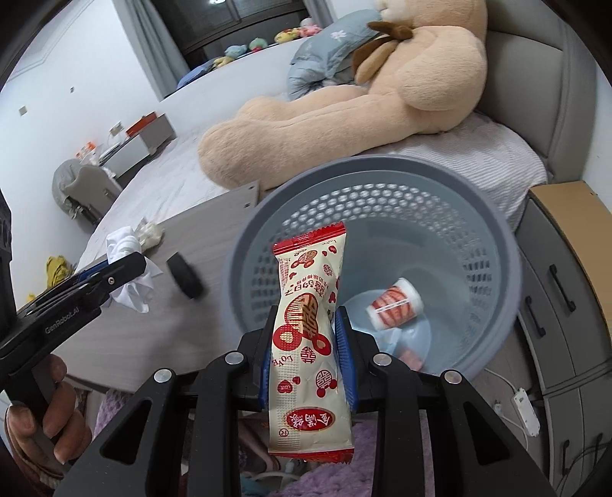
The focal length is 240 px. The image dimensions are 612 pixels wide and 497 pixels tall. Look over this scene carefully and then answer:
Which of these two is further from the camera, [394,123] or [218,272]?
[394,123]

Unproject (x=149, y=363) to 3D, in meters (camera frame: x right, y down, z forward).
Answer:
(-0.175, 0.113, 0.201)

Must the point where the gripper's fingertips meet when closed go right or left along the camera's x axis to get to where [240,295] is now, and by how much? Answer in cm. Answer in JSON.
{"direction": "left", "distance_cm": 6.2}

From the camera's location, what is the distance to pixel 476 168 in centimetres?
39.5

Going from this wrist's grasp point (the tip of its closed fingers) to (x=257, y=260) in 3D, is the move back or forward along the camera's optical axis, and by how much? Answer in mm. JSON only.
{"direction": "forward", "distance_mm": 123}

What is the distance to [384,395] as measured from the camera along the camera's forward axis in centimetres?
6.4

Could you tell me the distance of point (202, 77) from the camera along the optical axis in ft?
4.00

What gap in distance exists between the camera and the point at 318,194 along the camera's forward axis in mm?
285

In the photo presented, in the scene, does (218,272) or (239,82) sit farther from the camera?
(239,82)

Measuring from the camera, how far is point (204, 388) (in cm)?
6.1

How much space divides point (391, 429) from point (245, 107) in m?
0.82

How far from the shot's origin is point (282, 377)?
79 millimetres

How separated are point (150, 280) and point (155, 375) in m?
0.12

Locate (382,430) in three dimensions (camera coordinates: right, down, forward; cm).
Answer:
(2.0, 4.4, 4.8)

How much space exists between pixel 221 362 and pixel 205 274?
207mm

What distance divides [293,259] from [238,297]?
0.296 ft

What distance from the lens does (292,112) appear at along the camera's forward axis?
619 millimetres

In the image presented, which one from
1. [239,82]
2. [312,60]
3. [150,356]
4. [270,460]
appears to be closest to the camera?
[150,356]

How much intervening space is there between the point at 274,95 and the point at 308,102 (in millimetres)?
1091

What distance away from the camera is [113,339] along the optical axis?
0.24 metres

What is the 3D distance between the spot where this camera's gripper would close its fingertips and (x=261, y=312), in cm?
10.8

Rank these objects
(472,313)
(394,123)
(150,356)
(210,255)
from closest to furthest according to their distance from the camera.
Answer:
(472,313) < (150,356) < (210,255) < (394,123)

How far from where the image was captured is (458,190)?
197 millimetres

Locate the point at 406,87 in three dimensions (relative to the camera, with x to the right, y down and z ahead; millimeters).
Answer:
(198, -347, 344)

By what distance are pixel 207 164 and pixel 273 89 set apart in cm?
142.9

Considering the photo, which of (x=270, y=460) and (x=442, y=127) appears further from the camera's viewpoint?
(x=270, y=460)

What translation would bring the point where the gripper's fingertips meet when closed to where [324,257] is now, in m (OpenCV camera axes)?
(0.008, -0.039, 0.003)
